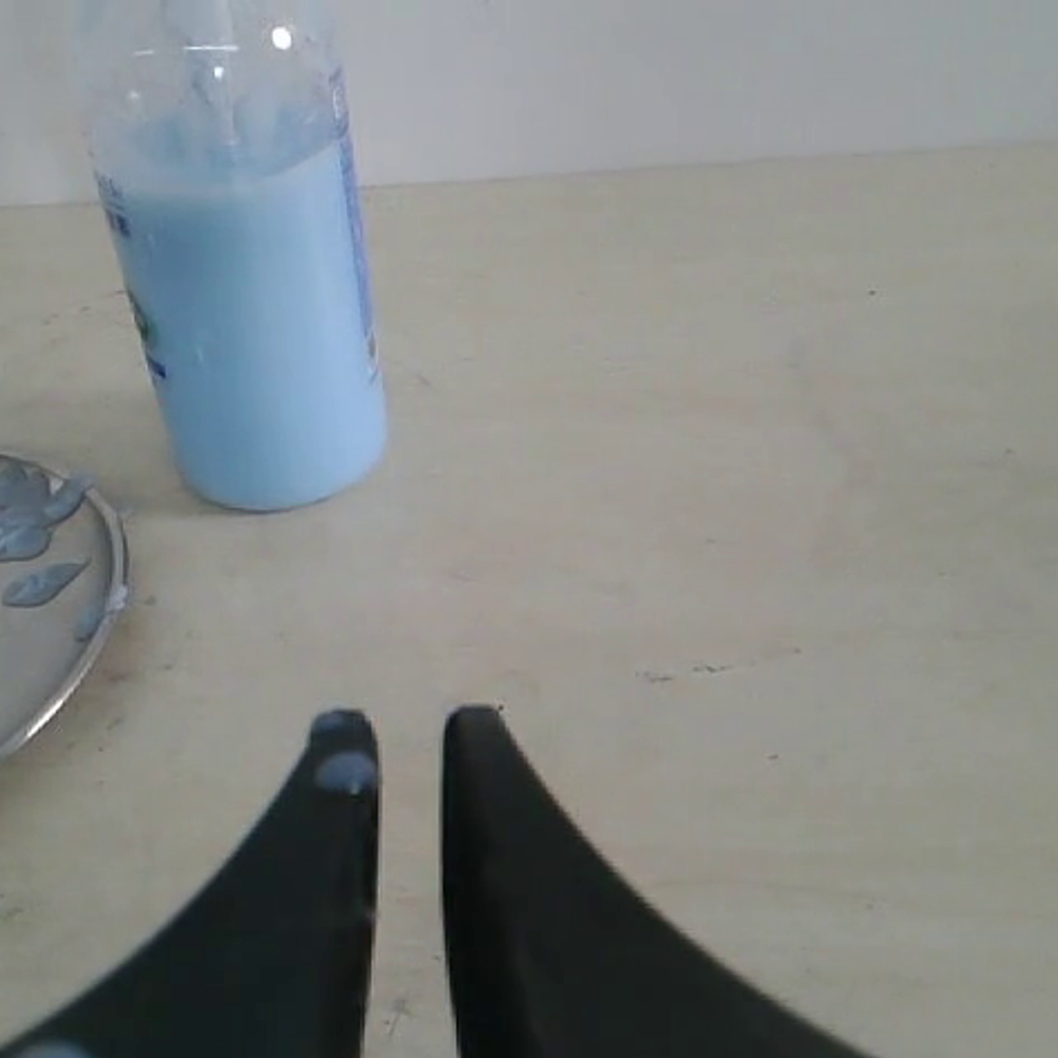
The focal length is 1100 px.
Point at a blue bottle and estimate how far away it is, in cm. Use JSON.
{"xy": [213, 99], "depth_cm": 33.6}
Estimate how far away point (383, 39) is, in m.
0.61
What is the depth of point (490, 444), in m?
0.46
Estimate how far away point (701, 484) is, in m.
0.42
